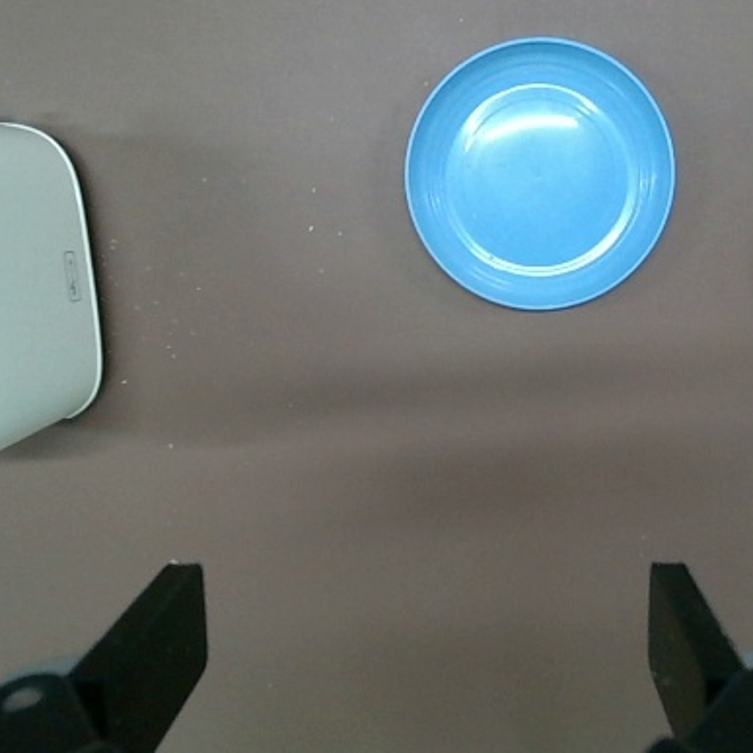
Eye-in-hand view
the blue plate seen at (541, 150) width (real): 197 mm
the blue plate seen at (541, 150) distance from lens: 566 mm
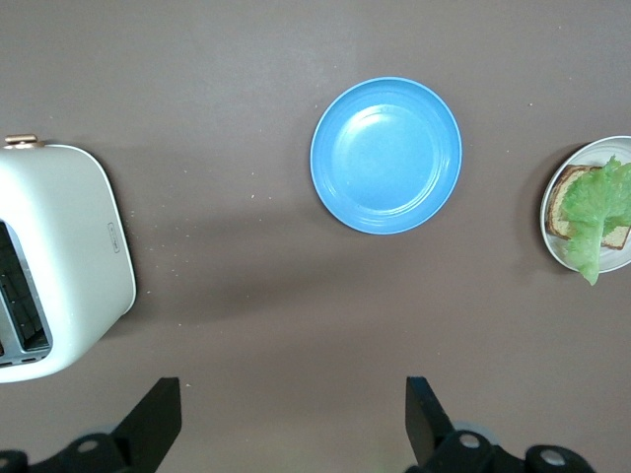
the green lettuce leaf seen at (596, 201) distance from lens: 505 mm
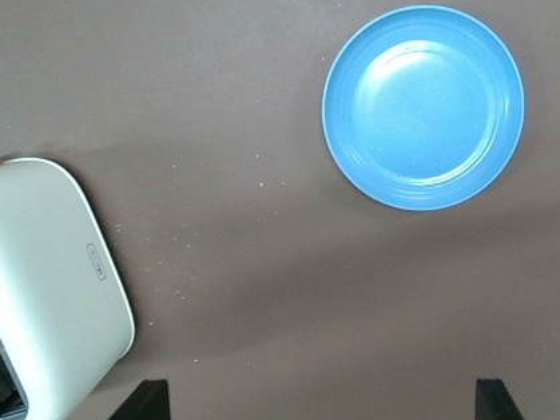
the toaster seen at (30, 319) distance from lens: 399 mm
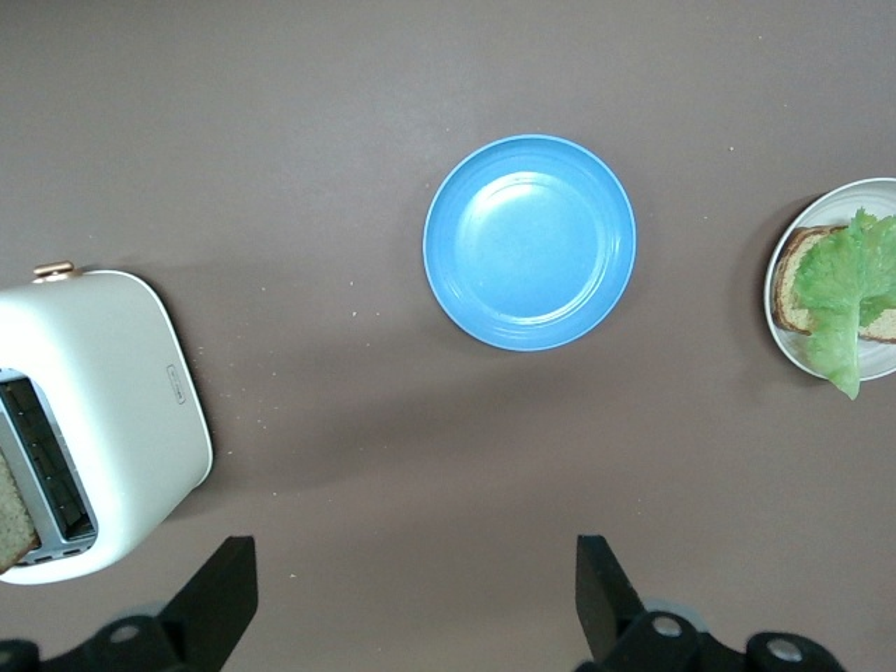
the blue plate seen at (529, 223) distance from lens: 512 mm
